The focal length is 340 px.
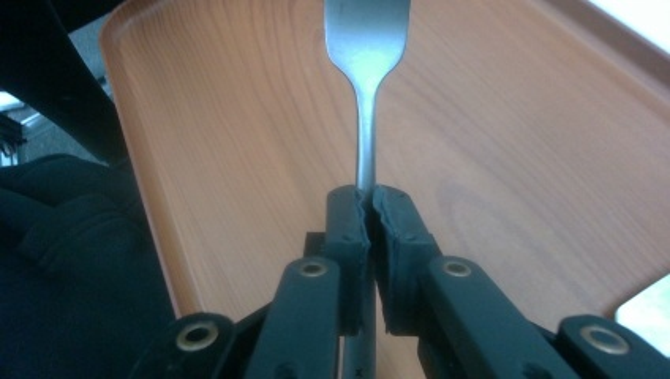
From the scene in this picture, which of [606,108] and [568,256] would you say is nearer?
[568,256]

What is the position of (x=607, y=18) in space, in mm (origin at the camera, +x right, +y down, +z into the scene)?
(145, -91, 181)

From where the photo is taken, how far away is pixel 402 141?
0.185 m

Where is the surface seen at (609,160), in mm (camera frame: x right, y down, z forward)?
(130, -14, 161)

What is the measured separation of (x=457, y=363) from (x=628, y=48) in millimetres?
207

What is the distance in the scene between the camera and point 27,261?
20.1 centimetres

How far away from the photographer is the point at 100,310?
18.7 cm

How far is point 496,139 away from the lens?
0.176 meters

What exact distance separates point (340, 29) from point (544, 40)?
0.511 feet

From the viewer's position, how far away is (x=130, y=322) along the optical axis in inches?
7.19

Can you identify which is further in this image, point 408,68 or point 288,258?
point 408,68

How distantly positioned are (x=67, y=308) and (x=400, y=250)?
0.205 meters

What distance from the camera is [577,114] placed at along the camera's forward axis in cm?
17.3

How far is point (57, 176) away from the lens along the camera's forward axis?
0.234 metres

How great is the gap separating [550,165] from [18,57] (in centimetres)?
42.6

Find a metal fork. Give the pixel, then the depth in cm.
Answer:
[367, 48], 9.6 cm

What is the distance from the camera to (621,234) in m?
0.148

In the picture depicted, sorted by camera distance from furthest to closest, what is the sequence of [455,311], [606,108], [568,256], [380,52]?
[606,108] → [568,256] → [380,52] → [455,311]
